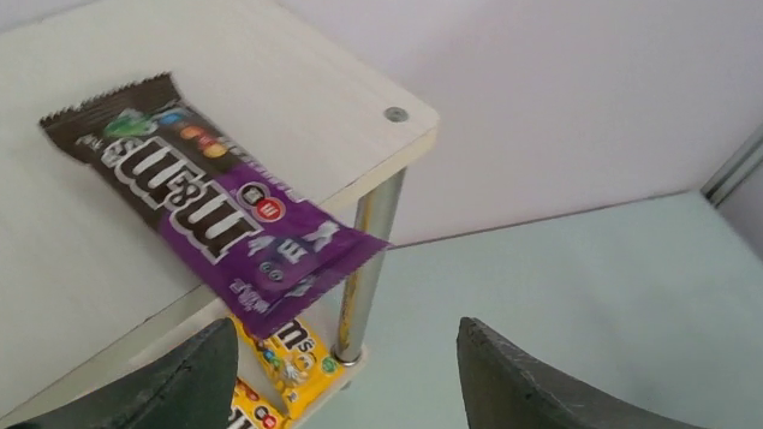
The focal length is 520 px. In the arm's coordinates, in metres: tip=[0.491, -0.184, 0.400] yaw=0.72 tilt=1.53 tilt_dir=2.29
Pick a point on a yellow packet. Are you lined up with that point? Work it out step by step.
Yellow packet: pixel (302, 368)
Going straight down, the gripper lands at: (338, 384)
Error right in the image: about -0.018 m
Error up in the image: about 0.129 m
Image right, in the arm's axes = (cos(yaw), sin(yaw)) = (cos(0.72), sin(0.72)) = (0.752, 0.659)
Image up, in the arm's axes = (-sin(yaw), cos(yaw)) = (-0.659, 0.752)
Move = error right * image right + error up * image up = -0.018 * (0.752, 0.659) + 0.129 * (-0.659, 0.752) = (-0.099, 0.085) m
Goal = tip + move = (0.491, -0.184) + (-0.099, 0.085) = (0.392, -0.099) m
Distance to move = sqrt((-0.099)^2 + 0.085^2) = 0.130 m
Lined up (within 0.02 m)? 0.130 >= 0.02, so no
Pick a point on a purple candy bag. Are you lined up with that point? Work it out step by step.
Purple candy bag: pixel (269, 250)
Going straight down, the gripper lands at: (338, 384)
Error right in the image: about -0.028 m
Error up in the image: about 0.046 m
Image right, in the arm's axes = (cos(yaw), sin(yaw)) = (cos(0.72), sin(0.72)) = (0.752, 0.659)
Image up, in the arm's axes = (-sin(yaw), cos(yaw)) = (-0.659, 0.752)
Move = error right * image right + error up * image up = -0.028 * (0.752, 0.659) + 0.046 * (-0.659, 0.752) = (-0.051, 0.016) m
Goal = tip + move = (0.491, -0.184) + (-0.051, 0.016) = (0.440, -0.168) m
Distance to move = sqrt((-0.051)^2 + 0.016^2) = 0.053 m
Lined up (within 0.02 m)? 0.053 >= 0.02, so no
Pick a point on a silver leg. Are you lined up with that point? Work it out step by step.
Silver leg: pixel (376, 206)
Going straight down, the gripper lands at: (338, 384)
Error right in the image: about 0.025 m
Error up in the image: about 0.143 m
Image right, in the arm's axes = (cos(yaw), sin(yaw)) = (cos(0.72), sin(0.72)) = (0.752, 0.659)
Image up, in the arm's axes = (-sin(yaw), cos(yaw)) = (-0.659, 0.752)
Move = error right * image right + error up * image up = 0.025 * (0.752, 0.659) + 0.143 * (-0.659, 0.752) = (-0.075, 0.124) m
Goal = tip + move = (0.491, -0.184) + (-0.075, 0.124) = (0.416, -0.060) m
Distance to move = sqrt((-0.075)^2 + 0.124^2) = 0.145 m
Lined up (within 0.02 m)? 0.145 >= 0.02, so no
